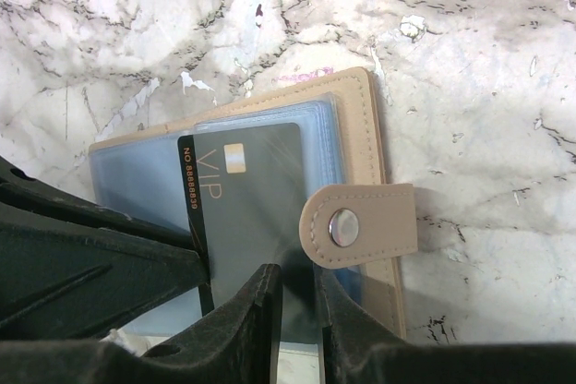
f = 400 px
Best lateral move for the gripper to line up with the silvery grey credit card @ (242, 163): left.
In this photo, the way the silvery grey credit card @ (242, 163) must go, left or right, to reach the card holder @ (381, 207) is right.
